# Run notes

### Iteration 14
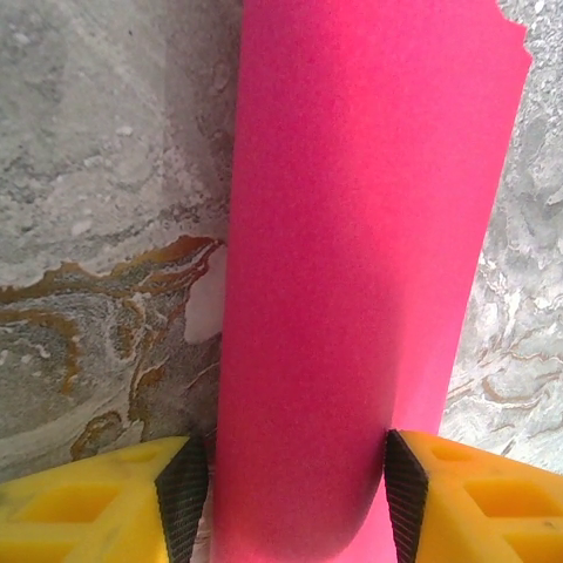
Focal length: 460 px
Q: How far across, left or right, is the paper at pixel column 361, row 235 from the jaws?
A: Right by 11mm.

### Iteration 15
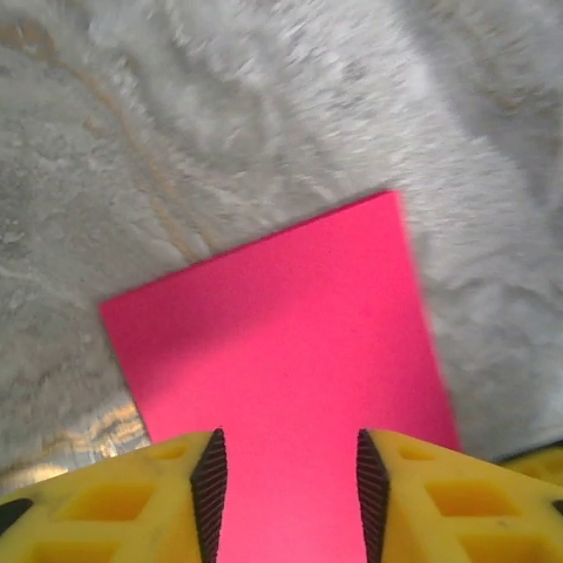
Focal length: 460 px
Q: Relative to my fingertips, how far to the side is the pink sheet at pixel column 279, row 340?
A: Left by 3mm.
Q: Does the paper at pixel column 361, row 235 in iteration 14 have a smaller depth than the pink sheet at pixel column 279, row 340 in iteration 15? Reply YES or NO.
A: YES.

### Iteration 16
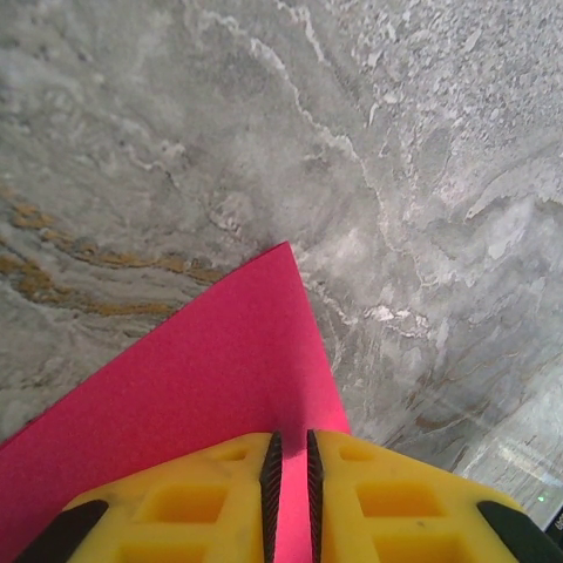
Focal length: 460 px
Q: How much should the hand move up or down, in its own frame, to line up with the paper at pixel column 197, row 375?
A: Up by 26mm.

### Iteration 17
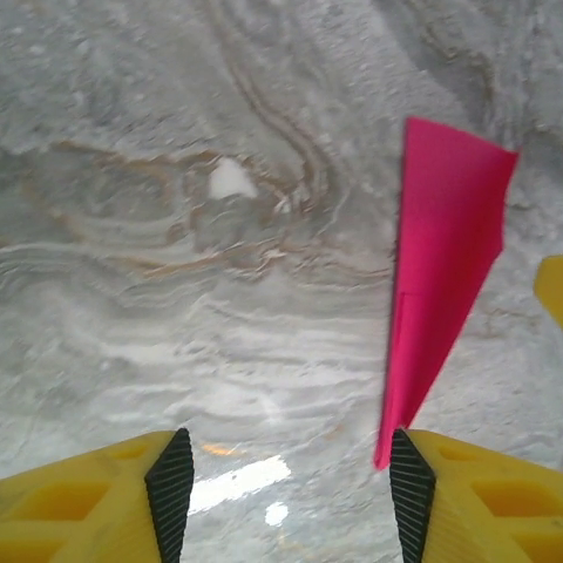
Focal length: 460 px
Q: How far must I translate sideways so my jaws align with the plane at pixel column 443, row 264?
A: Right by 89mm.
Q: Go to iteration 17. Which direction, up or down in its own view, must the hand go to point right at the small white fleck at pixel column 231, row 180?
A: Up.
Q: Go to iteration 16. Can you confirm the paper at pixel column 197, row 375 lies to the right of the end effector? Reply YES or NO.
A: NO.
